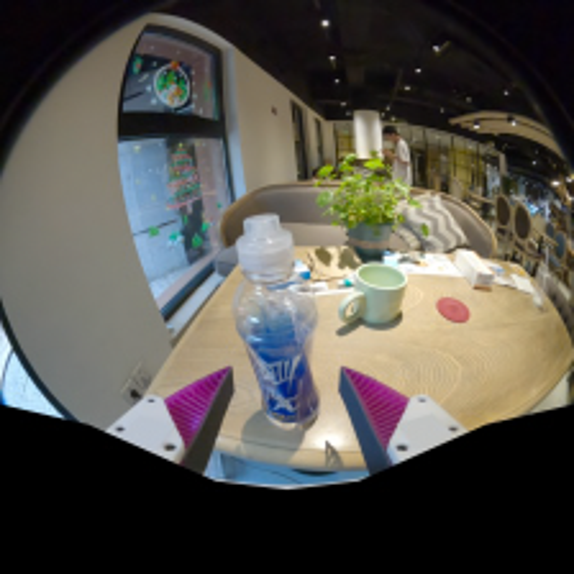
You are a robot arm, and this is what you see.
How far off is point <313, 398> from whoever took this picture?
Somewhere near 9.1 inches.

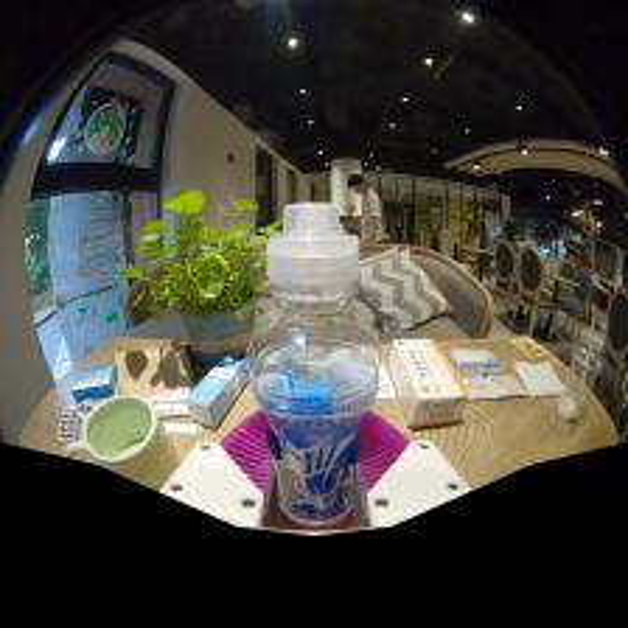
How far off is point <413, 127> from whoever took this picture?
Somewhere near 120.7 inches.

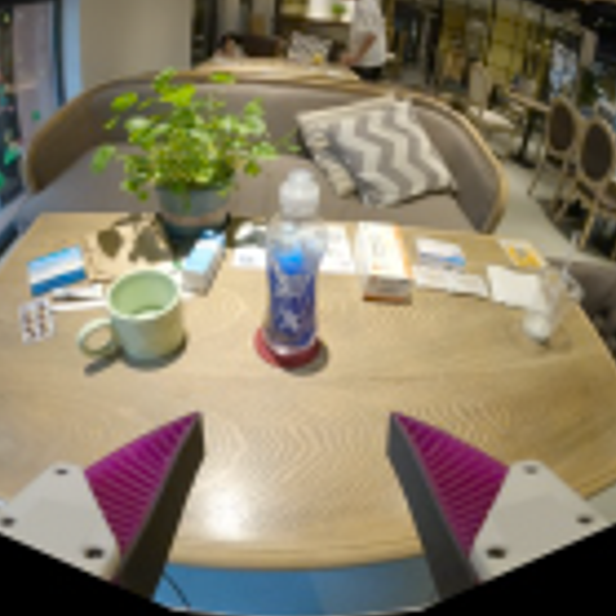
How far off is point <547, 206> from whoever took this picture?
Somewhere near 115.4 inches.

